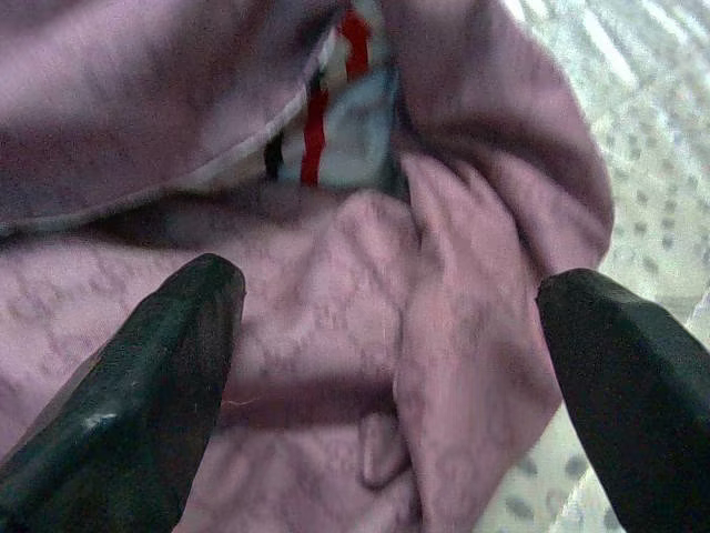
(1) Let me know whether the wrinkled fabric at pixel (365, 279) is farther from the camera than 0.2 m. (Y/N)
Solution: N
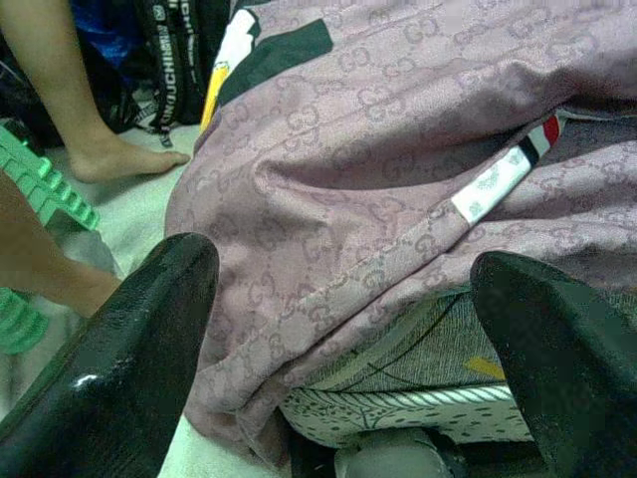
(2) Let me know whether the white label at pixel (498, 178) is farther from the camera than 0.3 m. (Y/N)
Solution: N
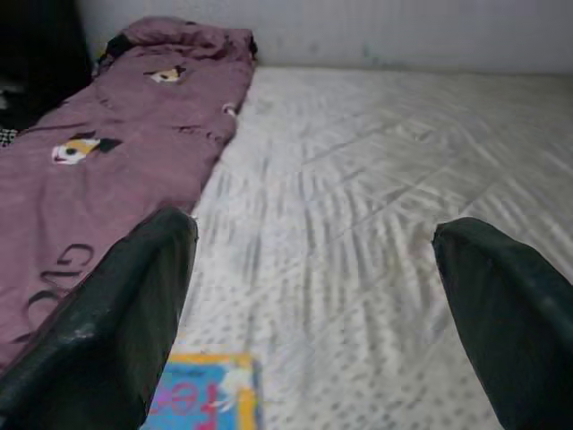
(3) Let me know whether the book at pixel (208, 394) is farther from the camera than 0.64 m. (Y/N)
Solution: N
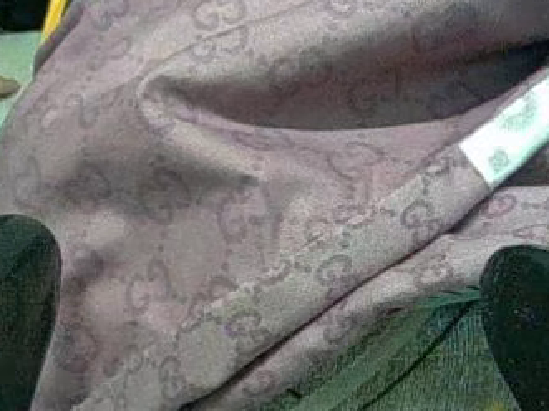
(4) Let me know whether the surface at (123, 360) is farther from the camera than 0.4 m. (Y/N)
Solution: N
